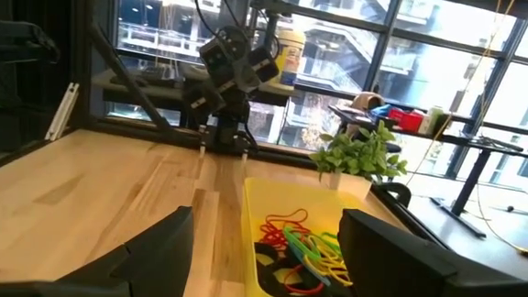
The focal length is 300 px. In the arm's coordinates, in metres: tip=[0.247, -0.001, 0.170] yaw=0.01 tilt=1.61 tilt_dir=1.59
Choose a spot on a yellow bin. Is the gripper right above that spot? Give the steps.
Yellow bin: at (274, 197)
Where the gripper would land: below the picture
Offset right in the picture ≈ 0.068 m
Offset up in the picture ≈ 0.340 m
Picture right, in the arm's axes = (cos(yaw), sin(yaw)) = (cos(0.01), sin(0.01)) = (1.000, 0.010)
Picture up, in the arm's axes = (-sin(yaw), cos(yaw)) = (-0.010, 1.000)
Move = offset right · picture right + offset up · picture up = 0.068 · (1.000, 0.010) + 0.340 · (-0.010, 1.000) = (0.065, 0.341) m
New position = tip + move = (0.247, -0.001) + (0.065, 0.341) = (0.312, 0.340) m
Distance to move = √(0.065² + 0.341²) = 0.347 m
Lined up (within 0.02 m)? 0.347 ≥ 0.02, so no
